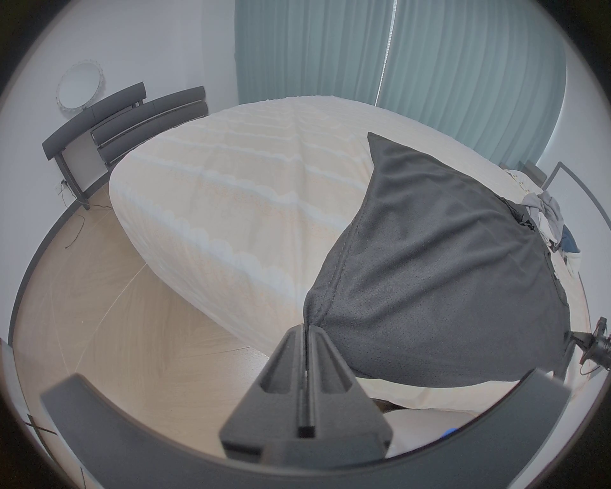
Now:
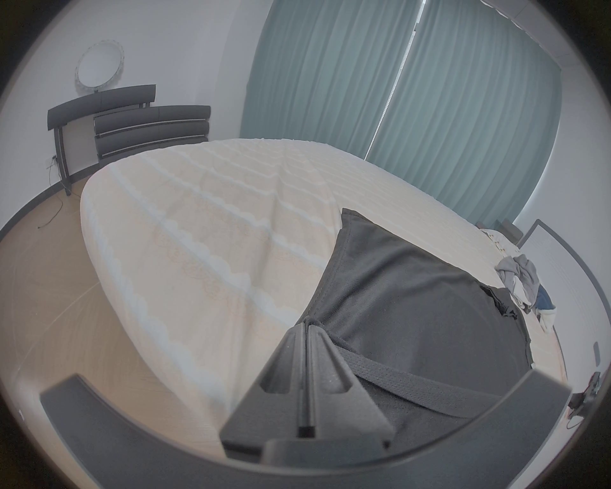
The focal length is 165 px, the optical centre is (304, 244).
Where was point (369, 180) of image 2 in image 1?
[383, 121]
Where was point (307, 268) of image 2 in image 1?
[343, 186]
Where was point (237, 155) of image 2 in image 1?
[249, 116]
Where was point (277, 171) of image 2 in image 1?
[292, 122]
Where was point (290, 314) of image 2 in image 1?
[337, 218]
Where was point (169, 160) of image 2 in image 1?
[187, 133]
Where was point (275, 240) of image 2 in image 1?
[309, 169]
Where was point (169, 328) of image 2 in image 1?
[231, 243]
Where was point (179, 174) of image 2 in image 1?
[202, 140]
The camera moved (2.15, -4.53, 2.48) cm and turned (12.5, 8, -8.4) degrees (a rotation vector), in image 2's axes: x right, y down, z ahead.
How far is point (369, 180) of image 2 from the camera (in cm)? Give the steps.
In image 1: (383, 121)
Lens distortion: too large to triangulate
Depth by eye ≈ 60.5 cm
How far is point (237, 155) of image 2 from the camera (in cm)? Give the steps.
In image 1: (249, 116)
Lens distortion: too large to triangulate
Depth by eye ≈ 38.7 cm
